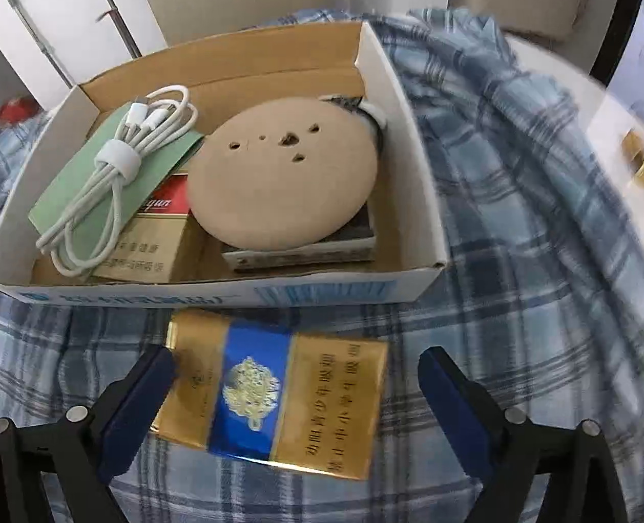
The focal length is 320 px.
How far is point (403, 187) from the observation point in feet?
0.447

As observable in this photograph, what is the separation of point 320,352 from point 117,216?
0.103 meters

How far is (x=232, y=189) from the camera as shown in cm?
11.7

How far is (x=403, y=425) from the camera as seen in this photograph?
114 millimetres

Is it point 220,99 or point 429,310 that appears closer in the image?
point 429,310

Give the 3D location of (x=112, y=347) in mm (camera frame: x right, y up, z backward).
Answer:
(-104, -44, -129)

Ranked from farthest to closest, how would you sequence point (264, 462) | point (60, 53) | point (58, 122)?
point (60, 53) > point (58, 122) > point (264, 462)

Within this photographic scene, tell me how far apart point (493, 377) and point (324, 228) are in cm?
9.9

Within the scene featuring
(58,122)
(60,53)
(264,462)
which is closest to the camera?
(264,462)

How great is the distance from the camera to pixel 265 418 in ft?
0.320

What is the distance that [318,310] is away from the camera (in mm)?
135

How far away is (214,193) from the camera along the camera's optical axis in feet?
0.385

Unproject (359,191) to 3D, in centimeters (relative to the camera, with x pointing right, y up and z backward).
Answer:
(1.5, 2.6, -11.6)

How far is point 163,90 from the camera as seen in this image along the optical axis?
0.142 metres

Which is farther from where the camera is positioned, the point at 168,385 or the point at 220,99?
the point at 220,99

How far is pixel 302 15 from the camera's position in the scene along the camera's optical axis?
0.262m

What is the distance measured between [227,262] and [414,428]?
0.107 metres

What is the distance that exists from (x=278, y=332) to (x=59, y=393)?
0.446ft

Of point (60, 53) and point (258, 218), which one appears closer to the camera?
point (258, 218)

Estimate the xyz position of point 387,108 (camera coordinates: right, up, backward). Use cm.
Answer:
(3.6, 8.0, -15.0)

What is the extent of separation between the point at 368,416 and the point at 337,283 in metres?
0.047

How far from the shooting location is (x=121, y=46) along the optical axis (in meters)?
0.993

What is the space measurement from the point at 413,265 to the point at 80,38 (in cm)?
169.9
